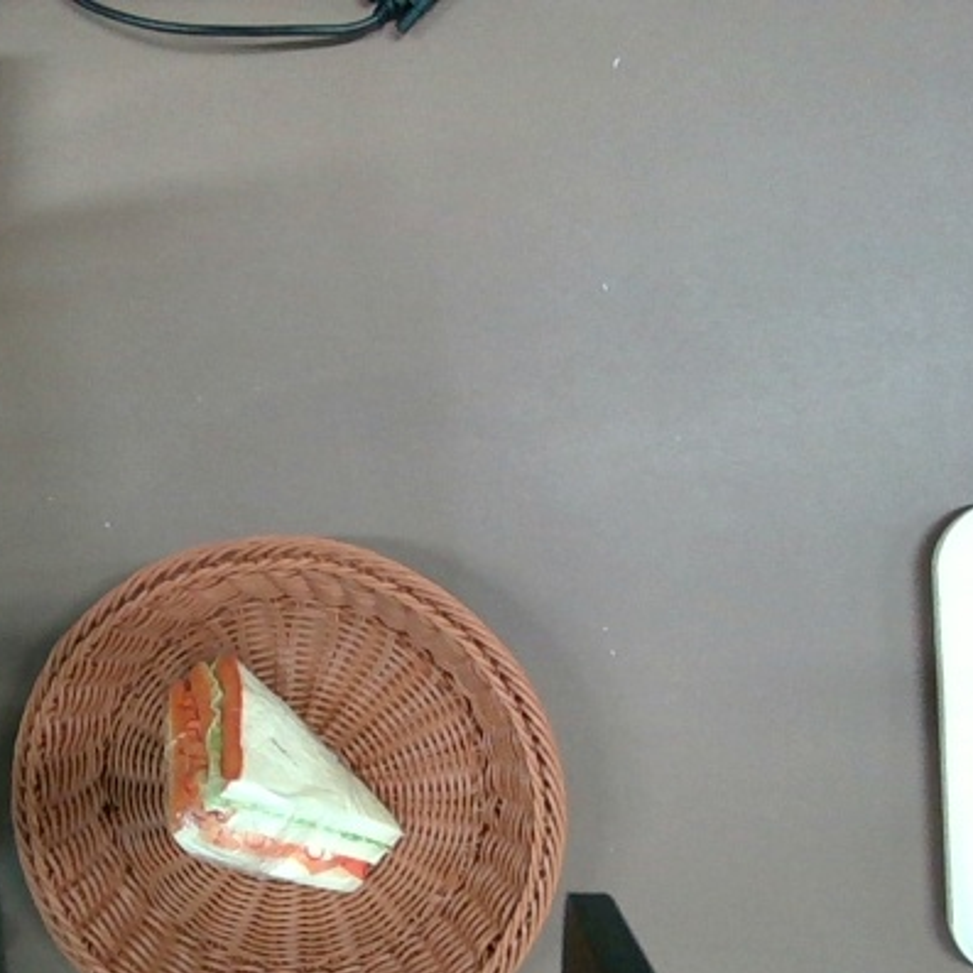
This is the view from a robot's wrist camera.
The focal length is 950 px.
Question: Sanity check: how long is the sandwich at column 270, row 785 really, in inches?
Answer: close to 5.4 in

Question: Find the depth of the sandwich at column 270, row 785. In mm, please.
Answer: The camera is 430 mm from the sandwich at column 270, row 785.

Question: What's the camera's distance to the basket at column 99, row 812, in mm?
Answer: Somewhere near 547 mm.

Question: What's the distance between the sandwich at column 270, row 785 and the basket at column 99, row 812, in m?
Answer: They're about 0.166 m apart.

